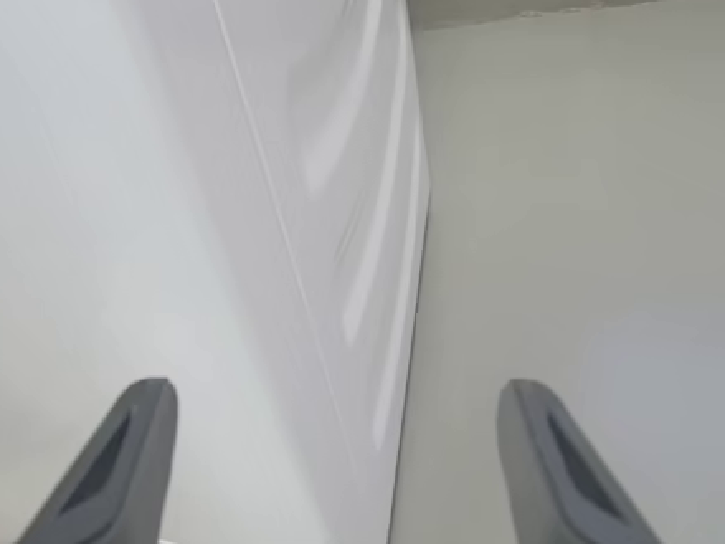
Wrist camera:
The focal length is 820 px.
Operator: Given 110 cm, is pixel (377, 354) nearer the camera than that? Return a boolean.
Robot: true
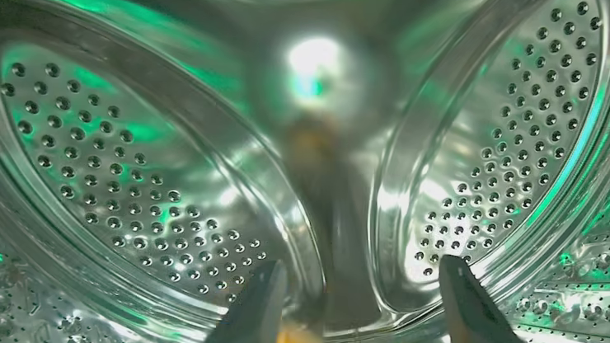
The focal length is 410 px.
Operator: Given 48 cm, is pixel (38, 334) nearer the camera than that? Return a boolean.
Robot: true
